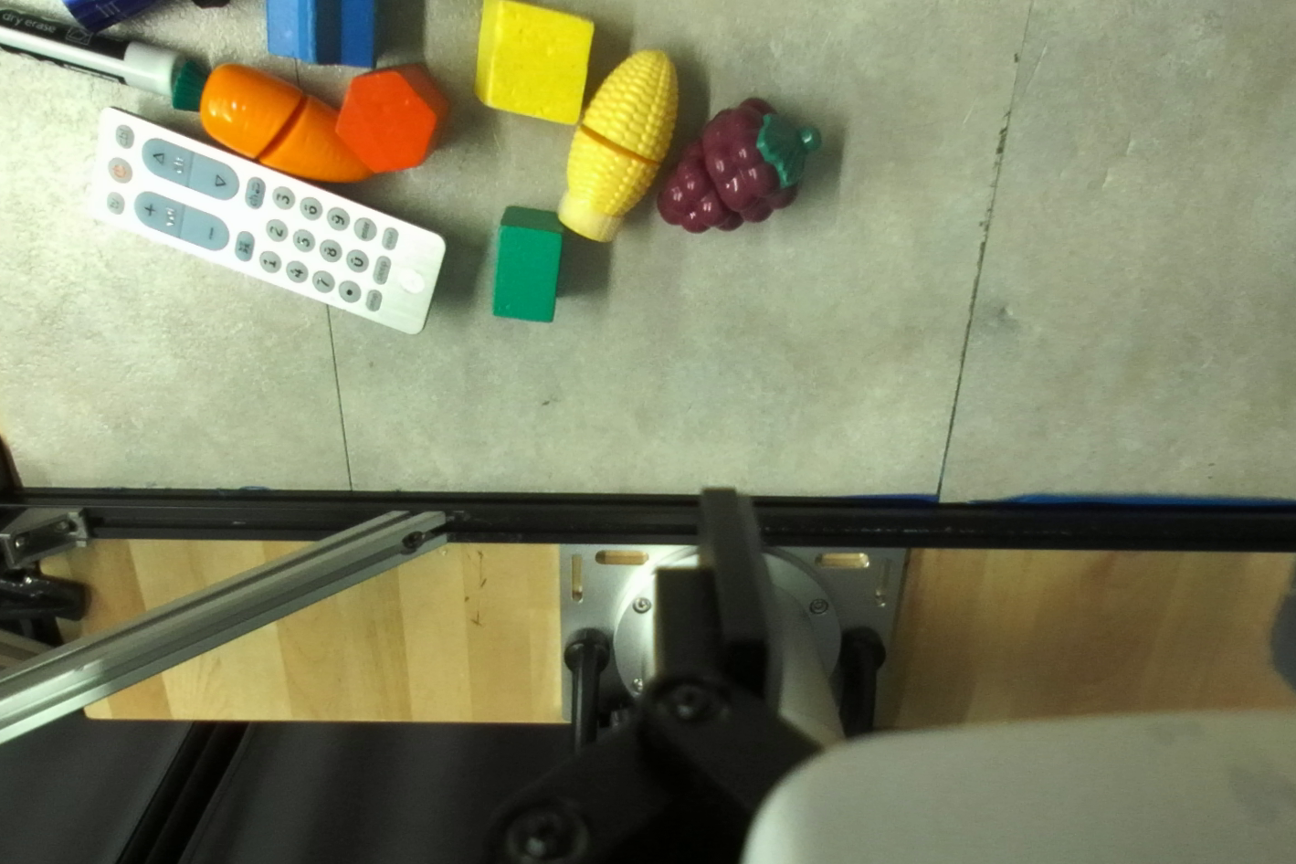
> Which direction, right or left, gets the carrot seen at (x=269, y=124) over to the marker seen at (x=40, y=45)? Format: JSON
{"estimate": "left"}
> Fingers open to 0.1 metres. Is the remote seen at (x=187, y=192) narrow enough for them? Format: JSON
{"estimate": true}
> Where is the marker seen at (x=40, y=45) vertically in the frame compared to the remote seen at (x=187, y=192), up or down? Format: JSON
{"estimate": "up"}
